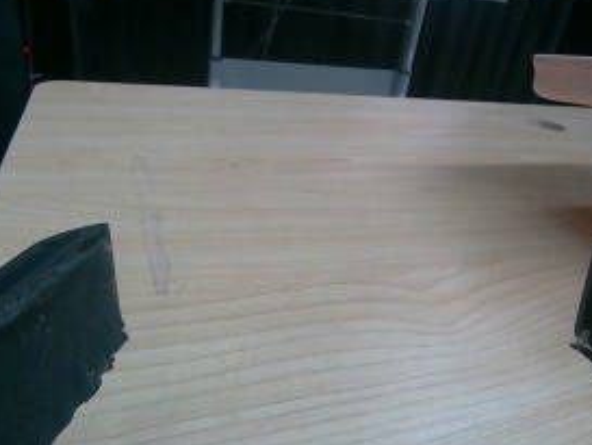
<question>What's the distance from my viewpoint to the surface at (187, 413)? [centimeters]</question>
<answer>Approx. 14.9 cm</answer>
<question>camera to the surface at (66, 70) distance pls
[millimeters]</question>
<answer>Approx. 1048 mm</answer>
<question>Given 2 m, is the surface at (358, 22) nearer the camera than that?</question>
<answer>Yes</answer>
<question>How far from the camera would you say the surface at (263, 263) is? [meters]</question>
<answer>Approx. 0.224 m</answer>
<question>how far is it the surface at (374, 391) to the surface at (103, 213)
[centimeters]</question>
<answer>Approx. 16.2 cm</answer>
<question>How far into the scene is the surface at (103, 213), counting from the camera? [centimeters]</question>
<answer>Approx. 24.3 cm</answer>
